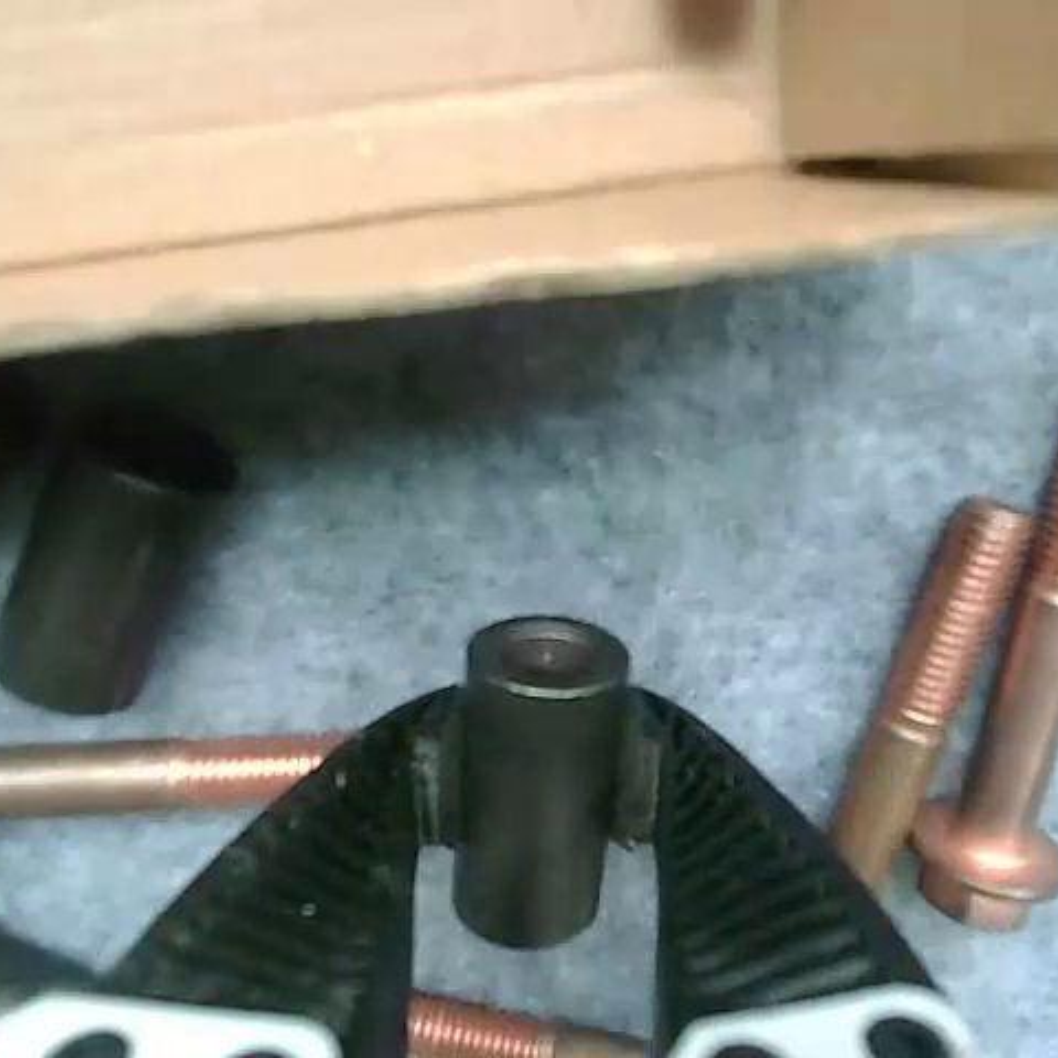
| the sleeve real width | 2.2 cm. |
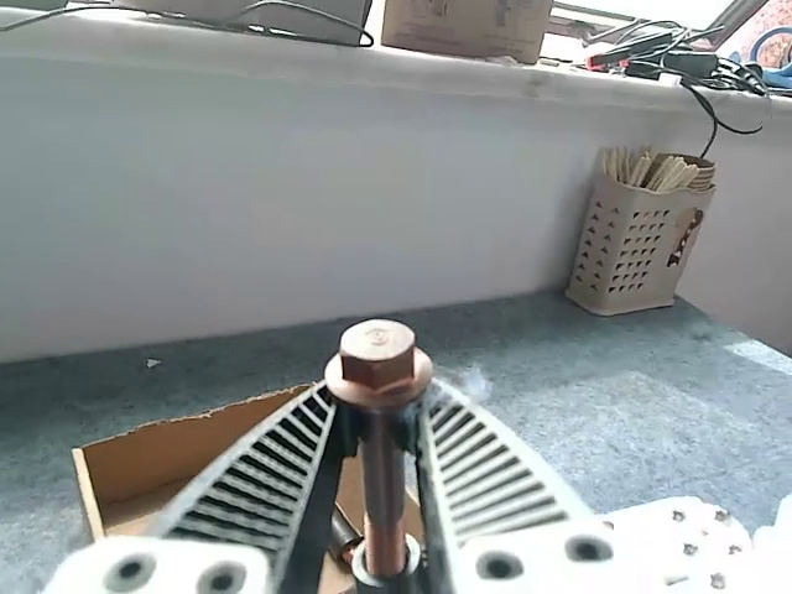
| the perforated basket real width | 13.9 cm. |
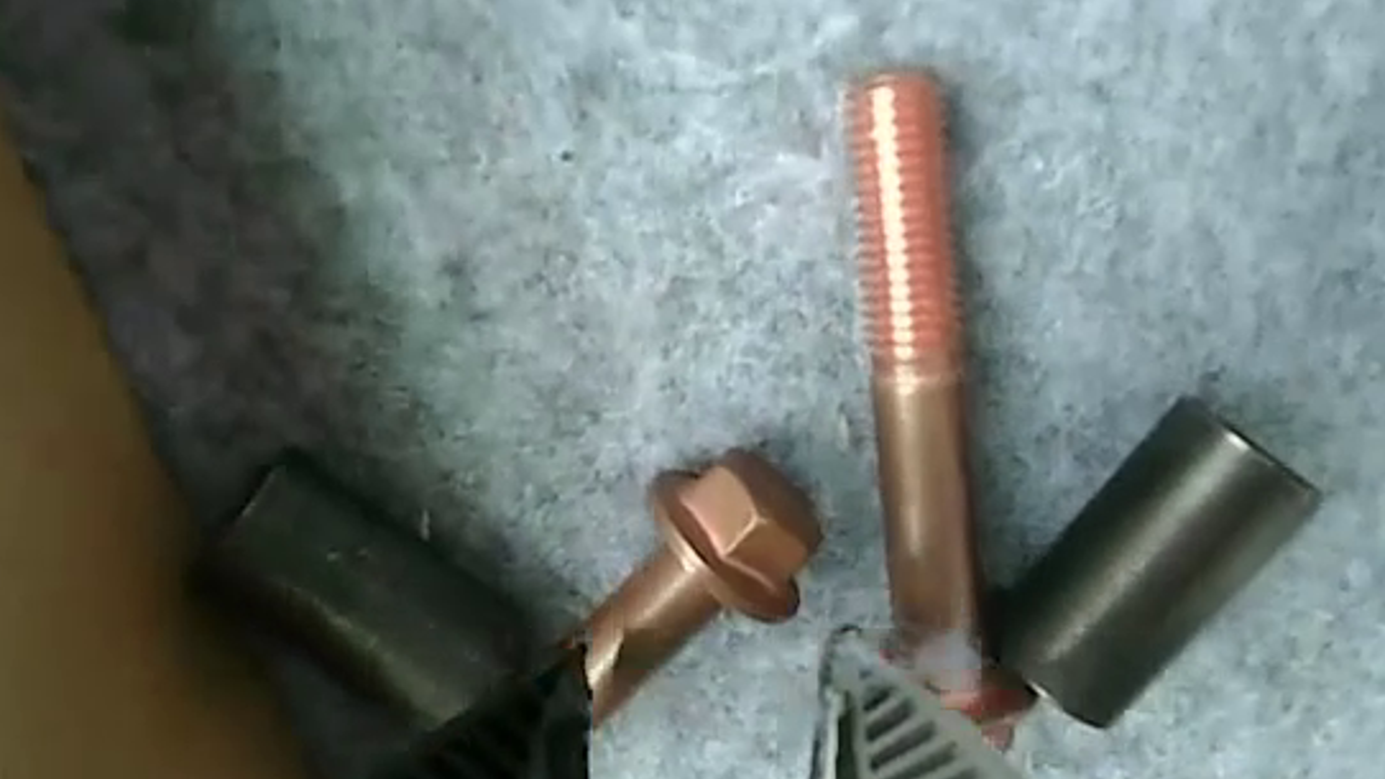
| the dark metal sleeve real width | 1.6 cm. |
